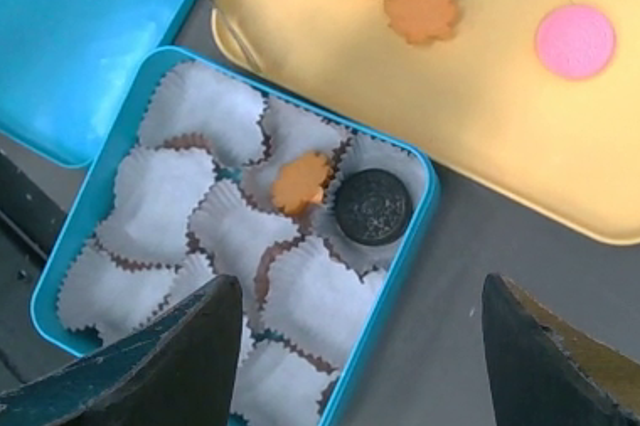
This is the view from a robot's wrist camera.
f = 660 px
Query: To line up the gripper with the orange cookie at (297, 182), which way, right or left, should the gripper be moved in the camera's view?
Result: left
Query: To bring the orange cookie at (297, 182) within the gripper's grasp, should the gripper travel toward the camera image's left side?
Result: yes
